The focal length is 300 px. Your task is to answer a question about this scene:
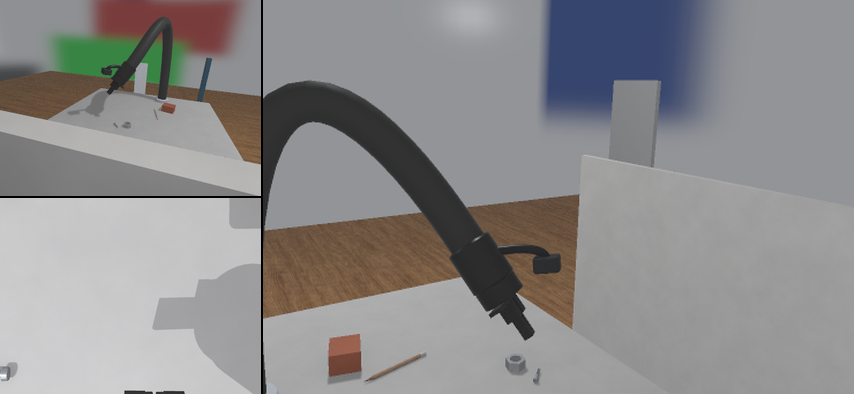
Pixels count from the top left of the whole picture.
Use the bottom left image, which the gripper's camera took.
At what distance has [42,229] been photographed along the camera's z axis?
226 mm

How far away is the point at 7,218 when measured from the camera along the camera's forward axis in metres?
0.223

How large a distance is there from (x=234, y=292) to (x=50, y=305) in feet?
0.474

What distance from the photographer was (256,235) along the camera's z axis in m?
0.251

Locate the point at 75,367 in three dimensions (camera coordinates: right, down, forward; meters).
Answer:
(-0.040, 0.052, 0.214)

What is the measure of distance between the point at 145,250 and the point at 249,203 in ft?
0.331

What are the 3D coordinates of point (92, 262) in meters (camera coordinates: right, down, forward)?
(-0.029, -0.026, 0.227)

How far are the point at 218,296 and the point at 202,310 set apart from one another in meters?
0.018

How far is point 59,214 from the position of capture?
0.229m

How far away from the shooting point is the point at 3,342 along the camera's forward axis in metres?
0.209

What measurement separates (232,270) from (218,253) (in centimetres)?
1.9

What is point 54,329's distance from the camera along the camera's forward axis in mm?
216

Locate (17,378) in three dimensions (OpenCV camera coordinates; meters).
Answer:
(-0.079, 0.058, 0.207)

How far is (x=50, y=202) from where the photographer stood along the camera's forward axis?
0.754ft

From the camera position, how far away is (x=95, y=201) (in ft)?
0.772

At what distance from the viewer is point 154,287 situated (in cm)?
23.2
